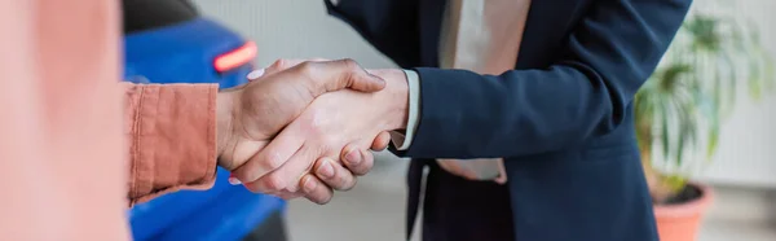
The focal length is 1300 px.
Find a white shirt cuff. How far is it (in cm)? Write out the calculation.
Position in the image: (411, 113)
Opposite edges: (402, 149), (417, 73)
Size in the image = sqrt((417 - 402)**2 + (149 - 73)**2) = 77 px
Physical size ~ 7.6 cm
Depth = focal length * physical size / size in the image = 1300 * 7.6 / 77 = 128.3 cm
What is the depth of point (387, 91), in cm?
129.0
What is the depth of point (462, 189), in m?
1.54
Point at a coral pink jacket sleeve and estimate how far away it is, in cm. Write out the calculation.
Position in the image: (170, 137)
Opposite edges: (162, 193), (176, 84)
Size in the image = sqrt((176 - 162)**2 + (193 - 84)**2) = 110 px
Physical size ~ 10.3 cm
Depth = focal length * physical size / size in the image = 1300 * 10.3 / 110 = 121.7 cm
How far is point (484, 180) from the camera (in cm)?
150.6
